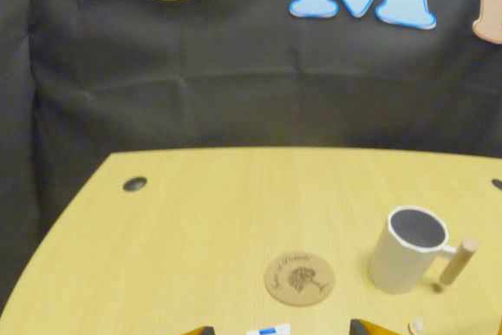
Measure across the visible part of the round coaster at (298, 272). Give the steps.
True span: about 10.2 cm
Edges: (264, 279), (334, 279)
Span in the image = 334 - 264 = 70 px
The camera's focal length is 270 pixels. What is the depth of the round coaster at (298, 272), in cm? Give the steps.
Depth = focal length * true span / span in the image = 270 * 10.2 / 70 = 39.3 cm
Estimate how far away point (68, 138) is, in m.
0.869
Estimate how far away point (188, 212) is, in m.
0.514
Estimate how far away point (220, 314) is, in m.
0.329
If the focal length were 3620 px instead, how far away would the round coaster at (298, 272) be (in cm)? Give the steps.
Depth = focal length * true span / span in the image = 3620 * 10.2 / 70 = 527.5 cm
